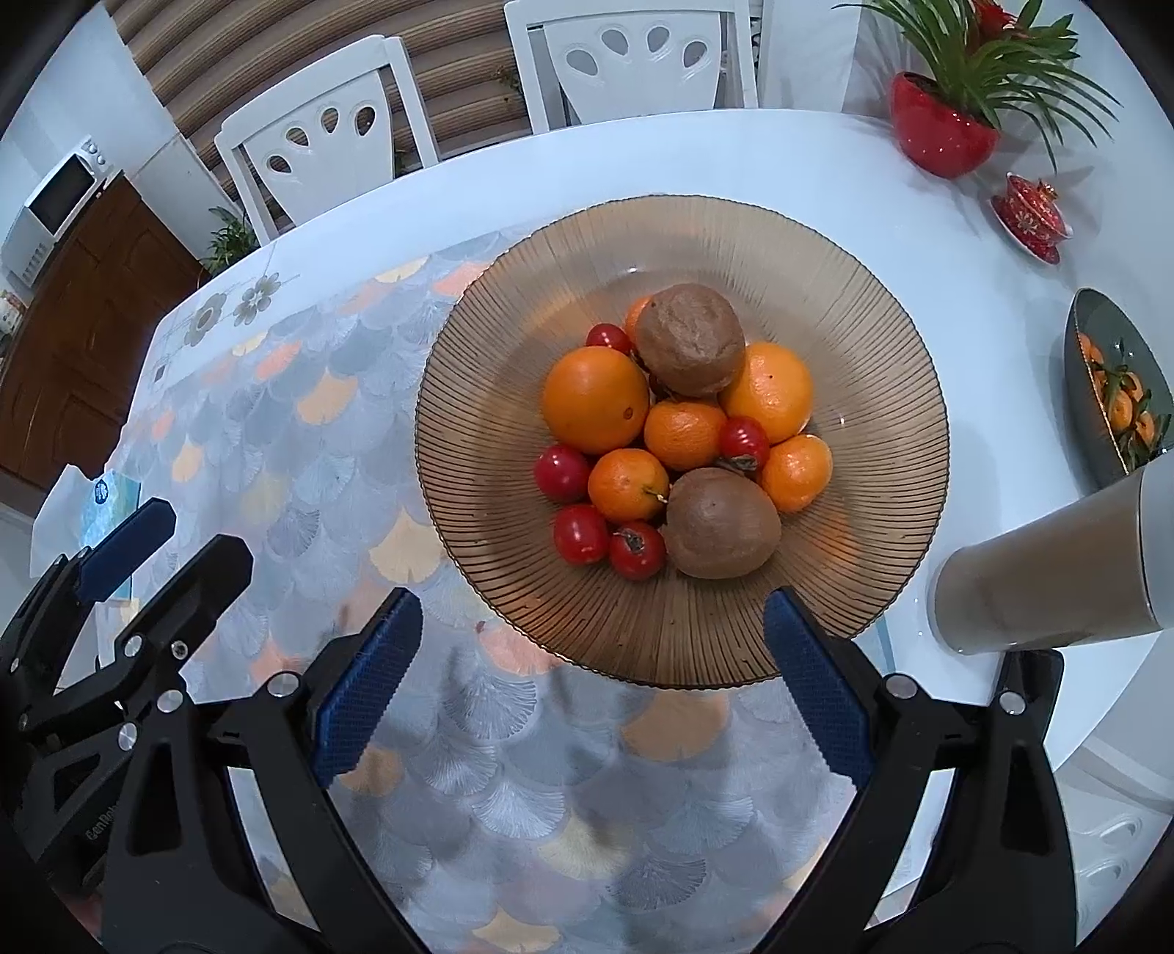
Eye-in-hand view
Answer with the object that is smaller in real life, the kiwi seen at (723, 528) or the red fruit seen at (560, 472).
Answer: The red fruit.
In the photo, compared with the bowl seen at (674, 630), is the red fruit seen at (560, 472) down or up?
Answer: Up.
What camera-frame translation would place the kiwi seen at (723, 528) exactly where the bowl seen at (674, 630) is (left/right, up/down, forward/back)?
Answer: Left: 0.7 inches, down: 2.0 inches, forward: 0.5 inches.
